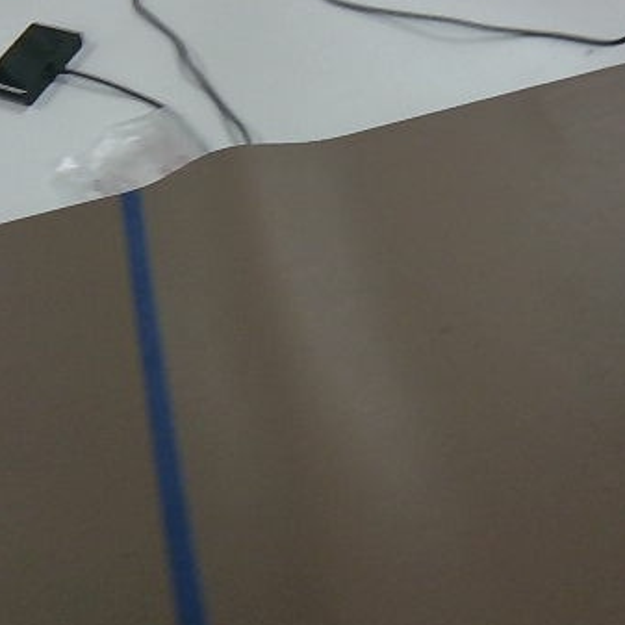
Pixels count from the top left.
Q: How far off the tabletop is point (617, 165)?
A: 6.0 centimeters
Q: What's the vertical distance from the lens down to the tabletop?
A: 36.2 centimeters
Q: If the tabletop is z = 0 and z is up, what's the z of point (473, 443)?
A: 5.8 centimeters
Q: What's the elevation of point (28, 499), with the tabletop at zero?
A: 6.5 centimeters
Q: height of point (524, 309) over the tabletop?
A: 5.6 centimeters
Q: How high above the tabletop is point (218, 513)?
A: 6.3 centimeters
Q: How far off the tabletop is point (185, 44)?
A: 0.0 centimeters
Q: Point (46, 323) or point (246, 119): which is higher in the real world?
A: point (46, 323)
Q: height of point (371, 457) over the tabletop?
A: 5.9 centimeters
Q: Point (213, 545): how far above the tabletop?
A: 6.4 centimeters
